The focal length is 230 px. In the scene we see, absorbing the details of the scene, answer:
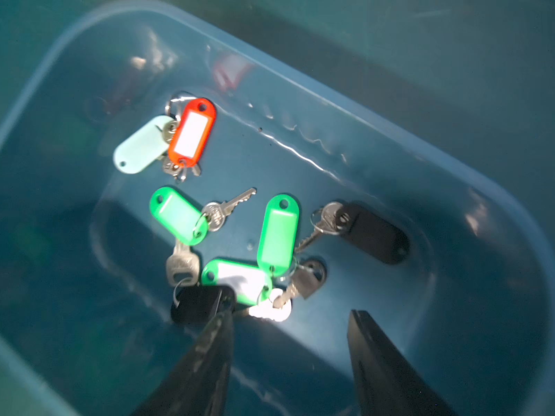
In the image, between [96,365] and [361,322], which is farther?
[96,365]

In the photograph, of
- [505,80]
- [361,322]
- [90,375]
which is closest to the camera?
[361,322]

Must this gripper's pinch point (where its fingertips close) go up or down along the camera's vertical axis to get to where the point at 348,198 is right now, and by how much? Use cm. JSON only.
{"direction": "up", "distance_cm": 5.4}

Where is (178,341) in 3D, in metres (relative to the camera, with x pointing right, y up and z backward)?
(-0.061, -0.077, -0.149)

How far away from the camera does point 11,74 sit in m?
0.199

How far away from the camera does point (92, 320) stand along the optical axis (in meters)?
0.132

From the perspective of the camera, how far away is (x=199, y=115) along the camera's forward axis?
0.521 feet

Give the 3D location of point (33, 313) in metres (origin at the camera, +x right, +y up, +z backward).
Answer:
(-0.119, -0.048, -0.119)

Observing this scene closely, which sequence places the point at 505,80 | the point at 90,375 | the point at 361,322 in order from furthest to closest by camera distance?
the point at 505,80, the point at 90,375, the point at 361,322

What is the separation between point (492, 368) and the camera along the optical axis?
3.72 inches

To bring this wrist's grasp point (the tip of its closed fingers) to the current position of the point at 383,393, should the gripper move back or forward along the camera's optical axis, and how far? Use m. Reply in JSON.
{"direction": "back", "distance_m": 0.027}

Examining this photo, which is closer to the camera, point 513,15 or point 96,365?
point 96,365

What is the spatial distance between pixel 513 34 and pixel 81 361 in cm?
30.4

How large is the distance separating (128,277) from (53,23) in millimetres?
210

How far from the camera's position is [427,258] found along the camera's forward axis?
0.141m

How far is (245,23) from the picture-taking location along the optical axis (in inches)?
6.79

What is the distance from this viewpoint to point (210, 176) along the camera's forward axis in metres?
0.164

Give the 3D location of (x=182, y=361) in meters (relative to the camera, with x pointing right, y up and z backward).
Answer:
(-0.028, -0.042, -0.070)

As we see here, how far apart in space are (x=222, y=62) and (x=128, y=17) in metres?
0.046

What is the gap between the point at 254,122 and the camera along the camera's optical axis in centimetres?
16.1

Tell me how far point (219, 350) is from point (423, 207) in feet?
0.392

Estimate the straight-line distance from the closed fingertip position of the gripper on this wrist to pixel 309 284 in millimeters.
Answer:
52

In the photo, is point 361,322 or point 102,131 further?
point 102,131

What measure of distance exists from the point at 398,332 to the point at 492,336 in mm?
50

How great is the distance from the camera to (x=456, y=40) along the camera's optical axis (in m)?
0.150

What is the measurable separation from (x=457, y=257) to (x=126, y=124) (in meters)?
0.217

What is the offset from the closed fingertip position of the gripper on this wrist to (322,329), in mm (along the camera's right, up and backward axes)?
(20, -23, -52)
